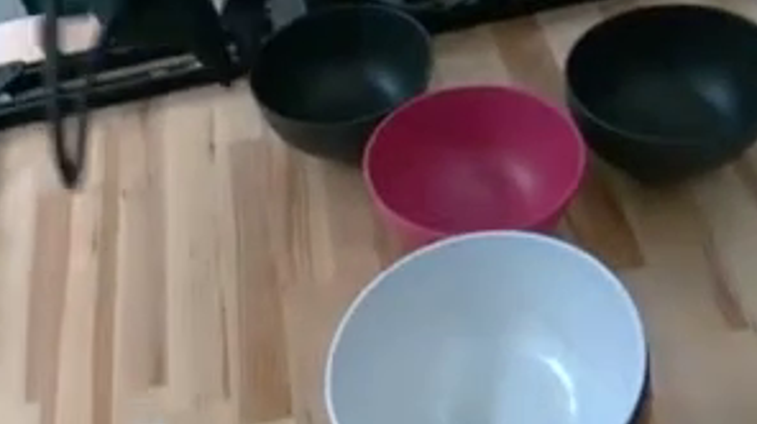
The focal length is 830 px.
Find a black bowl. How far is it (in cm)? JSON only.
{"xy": [678, 67], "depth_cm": 63.2}
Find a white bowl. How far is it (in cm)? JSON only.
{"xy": [487, 343], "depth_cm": 44.7}
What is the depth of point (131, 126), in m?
0.800
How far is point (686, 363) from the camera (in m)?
0.542
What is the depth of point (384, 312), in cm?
43.5
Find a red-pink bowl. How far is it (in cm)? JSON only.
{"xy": [474, 154], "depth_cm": 63.7}
